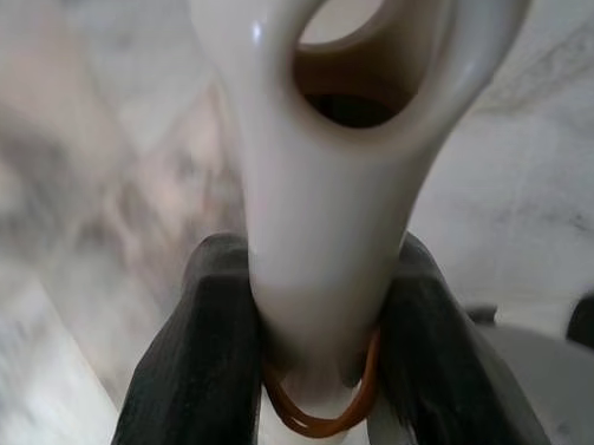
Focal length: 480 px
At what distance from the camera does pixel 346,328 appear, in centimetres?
about 7 cm
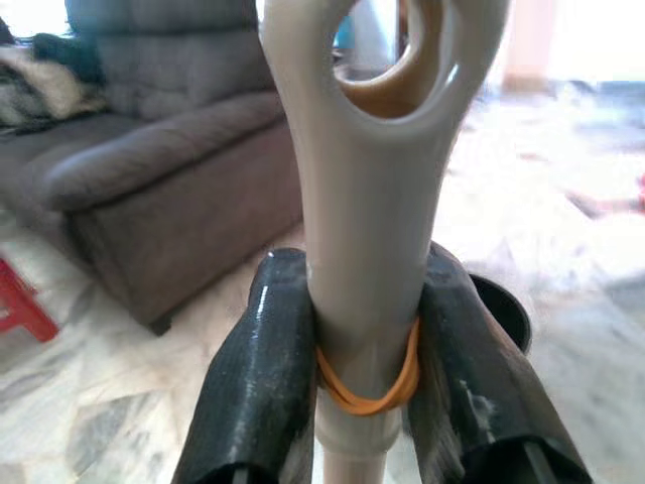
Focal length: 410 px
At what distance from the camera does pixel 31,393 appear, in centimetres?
about 112 cm
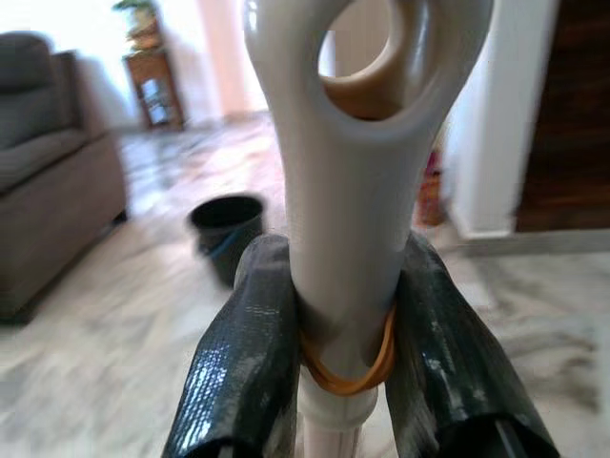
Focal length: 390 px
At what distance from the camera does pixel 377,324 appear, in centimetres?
about 7 cm
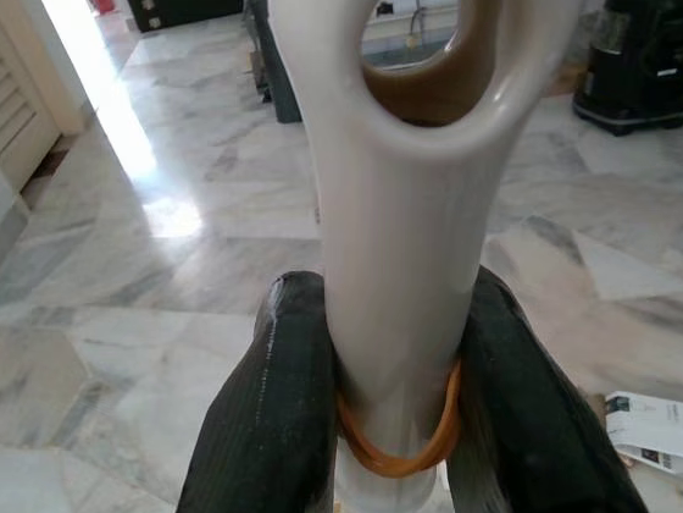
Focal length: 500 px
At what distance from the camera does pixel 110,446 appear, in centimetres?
about 98 cm
